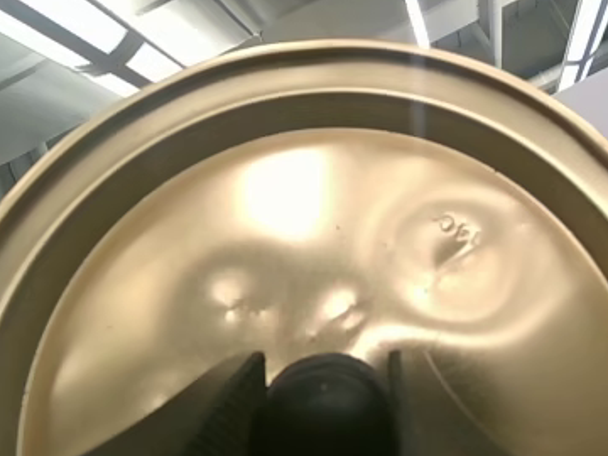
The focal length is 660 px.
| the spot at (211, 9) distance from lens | 2.26 m |
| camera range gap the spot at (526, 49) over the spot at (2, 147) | 0.81 m |
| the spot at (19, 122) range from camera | 2.56 m |
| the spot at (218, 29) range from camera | 2.35 m |
